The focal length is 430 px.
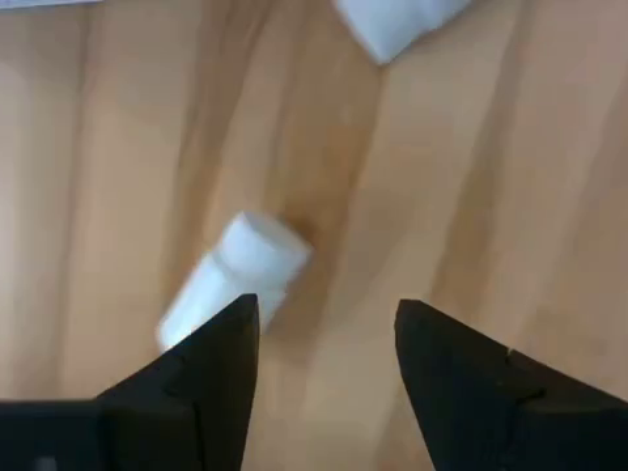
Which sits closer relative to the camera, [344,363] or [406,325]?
[406,325]

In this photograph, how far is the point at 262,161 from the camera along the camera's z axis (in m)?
0.20

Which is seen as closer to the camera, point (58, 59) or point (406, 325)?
point (406, 325)

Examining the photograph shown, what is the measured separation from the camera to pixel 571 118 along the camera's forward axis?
18.4cm

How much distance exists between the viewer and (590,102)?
7.15 inches

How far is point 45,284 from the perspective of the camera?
0.23 meters

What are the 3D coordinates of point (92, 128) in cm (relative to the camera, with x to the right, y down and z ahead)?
(-11.1, -5.3, 20.5)

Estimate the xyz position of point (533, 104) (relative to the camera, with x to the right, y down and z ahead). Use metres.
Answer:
(0.092, -0.056, 0.184)

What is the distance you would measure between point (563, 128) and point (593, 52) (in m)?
0.03

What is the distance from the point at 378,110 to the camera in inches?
7.50

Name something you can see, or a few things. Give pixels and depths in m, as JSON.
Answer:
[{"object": "white roll", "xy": [236, 272], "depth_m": 0.172}]

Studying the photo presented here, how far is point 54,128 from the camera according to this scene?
0.679 feet

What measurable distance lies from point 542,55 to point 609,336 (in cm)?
13.1

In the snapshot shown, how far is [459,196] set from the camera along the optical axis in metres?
0.20

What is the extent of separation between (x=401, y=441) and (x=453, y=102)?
173 mm

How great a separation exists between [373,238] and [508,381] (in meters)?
0.14

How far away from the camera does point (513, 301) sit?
0.669ft

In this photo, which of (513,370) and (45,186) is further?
(45,186)
